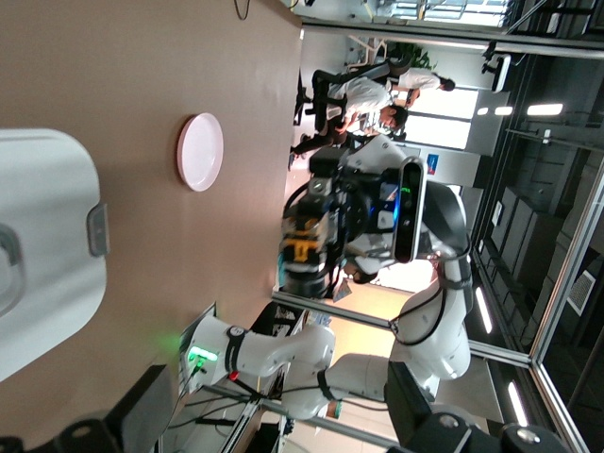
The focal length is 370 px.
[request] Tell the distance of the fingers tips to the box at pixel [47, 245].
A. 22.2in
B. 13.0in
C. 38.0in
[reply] B
